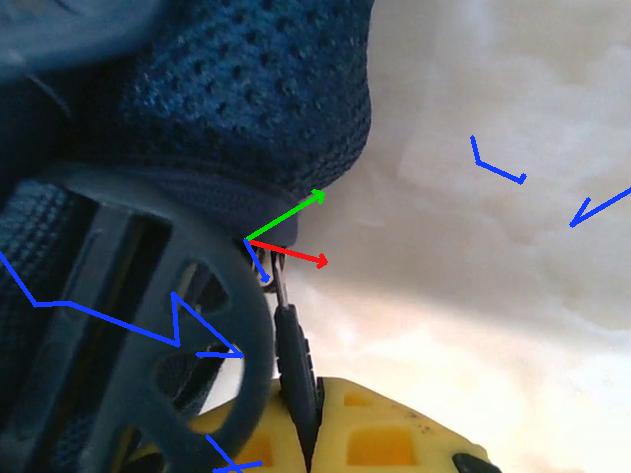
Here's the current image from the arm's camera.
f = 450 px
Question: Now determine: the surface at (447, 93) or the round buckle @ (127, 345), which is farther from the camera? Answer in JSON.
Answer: {"result": "surface at (447, 93)"}

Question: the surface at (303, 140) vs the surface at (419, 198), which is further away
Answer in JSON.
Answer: {"result": "surface at (419, 198)"}

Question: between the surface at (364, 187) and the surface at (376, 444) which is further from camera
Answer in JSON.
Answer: {"result": "surface at (364, 187)"}

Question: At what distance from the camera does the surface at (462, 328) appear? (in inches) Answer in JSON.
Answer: {"result_in": 5}

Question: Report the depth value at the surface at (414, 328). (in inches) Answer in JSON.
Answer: {"result_in": 6}

